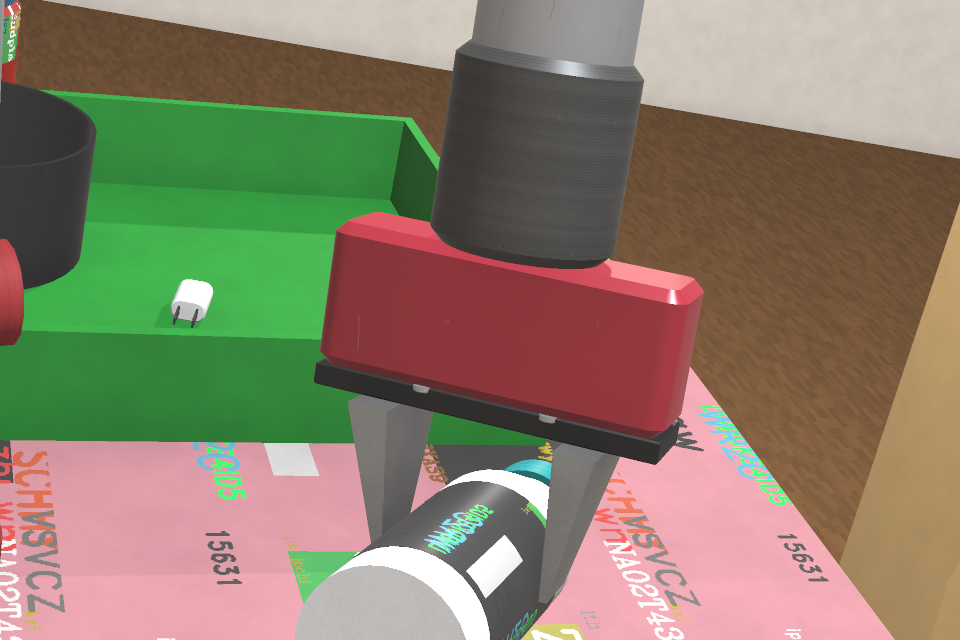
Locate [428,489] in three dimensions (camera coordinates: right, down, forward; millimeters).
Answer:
(-32, 106, 1105)

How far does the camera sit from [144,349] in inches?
41.81

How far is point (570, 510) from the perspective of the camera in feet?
1.442

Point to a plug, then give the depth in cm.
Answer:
(191,301), 123.2 cm

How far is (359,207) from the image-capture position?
1.478 metres

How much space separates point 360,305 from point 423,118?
4048 millimetres

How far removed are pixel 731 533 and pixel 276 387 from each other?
30.3cm

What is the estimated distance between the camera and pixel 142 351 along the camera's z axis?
3.485 ft

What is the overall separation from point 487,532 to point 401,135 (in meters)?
1.060

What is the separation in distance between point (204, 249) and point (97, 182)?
0.441 ft

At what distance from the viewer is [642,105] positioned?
16.073ft

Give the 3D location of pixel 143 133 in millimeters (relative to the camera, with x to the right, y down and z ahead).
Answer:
(-268, -149, 1413)

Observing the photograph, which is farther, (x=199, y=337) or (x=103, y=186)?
(x=103, y=186)

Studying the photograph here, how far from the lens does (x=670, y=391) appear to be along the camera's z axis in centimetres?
43.3

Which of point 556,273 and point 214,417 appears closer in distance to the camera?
point 556,273

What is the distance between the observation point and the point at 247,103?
14.182 ft

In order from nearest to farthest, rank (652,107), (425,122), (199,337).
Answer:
1. (199,337)
2. (425,122)
3. (652,107)

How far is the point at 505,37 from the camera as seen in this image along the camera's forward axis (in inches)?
16.63
